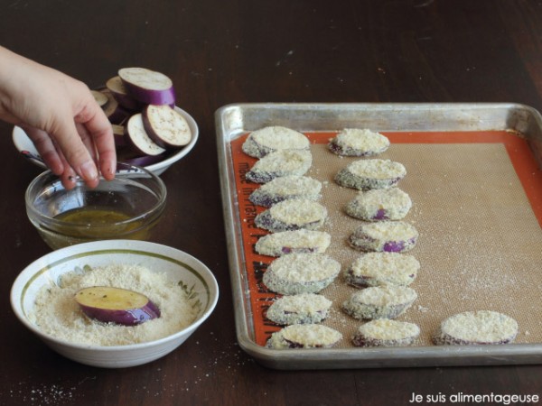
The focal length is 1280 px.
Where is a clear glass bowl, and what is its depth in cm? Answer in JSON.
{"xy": [96, 207], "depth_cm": 125.7}
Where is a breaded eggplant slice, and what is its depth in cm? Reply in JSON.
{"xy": [477, 328], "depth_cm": 115.0}
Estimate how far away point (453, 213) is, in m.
1.339
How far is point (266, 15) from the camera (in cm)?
177.1
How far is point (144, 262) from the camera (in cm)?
115.1
